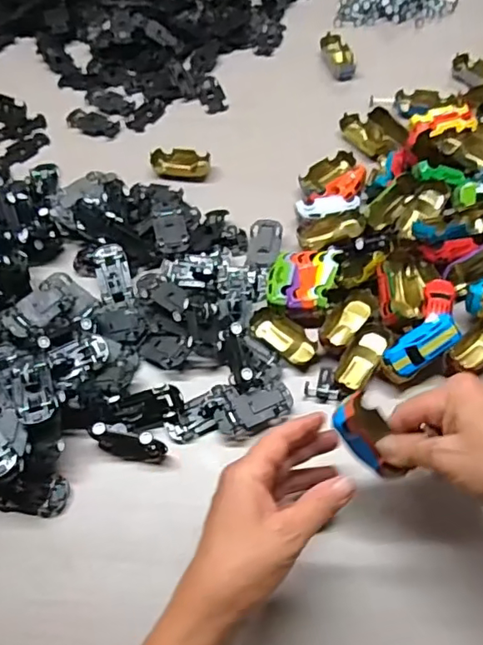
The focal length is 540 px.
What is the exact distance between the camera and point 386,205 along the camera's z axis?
56.0 cm

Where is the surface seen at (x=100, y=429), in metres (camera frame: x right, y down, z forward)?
(-0.110, 0.084, 0.418)

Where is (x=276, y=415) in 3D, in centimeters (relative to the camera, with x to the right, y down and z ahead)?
(2.8, 7.7, 43.6)

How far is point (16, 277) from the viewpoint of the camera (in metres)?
0.52

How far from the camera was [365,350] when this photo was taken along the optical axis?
47.4 cm

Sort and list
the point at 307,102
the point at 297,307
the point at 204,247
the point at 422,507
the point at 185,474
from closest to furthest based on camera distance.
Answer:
1. the point at 422,507
2. the point at 185,474
3. the point at 297,307
4. the point at 204,247
5. the point at 307,102

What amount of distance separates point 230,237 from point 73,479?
27.2cm

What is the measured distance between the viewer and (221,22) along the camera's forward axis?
0.74 metres

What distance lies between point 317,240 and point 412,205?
99 mm

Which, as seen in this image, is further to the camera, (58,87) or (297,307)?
(58,87)

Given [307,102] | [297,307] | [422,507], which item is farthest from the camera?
[307,102]

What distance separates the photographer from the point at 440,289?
1.551 ft

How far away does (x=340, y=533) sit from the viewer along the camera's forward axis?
1.278ft

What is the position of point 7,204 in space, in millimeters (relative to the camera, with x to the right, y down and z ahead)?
(-223, -109, 546)

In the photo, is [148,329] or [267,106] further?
[267,106]

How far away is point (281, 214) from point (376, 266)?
123mm

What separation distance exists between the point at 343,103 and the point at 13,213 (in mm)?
382

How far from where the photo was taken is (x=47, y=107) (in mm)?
698

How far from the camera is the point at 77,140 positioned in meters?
0.66

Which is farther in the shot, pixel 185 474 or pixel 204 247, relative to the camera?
pixel 204 247

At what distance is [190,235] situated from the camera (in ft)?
1.77

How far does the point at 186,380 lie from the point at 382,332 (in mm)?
176

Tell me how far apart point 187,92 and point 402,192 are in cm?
29.6
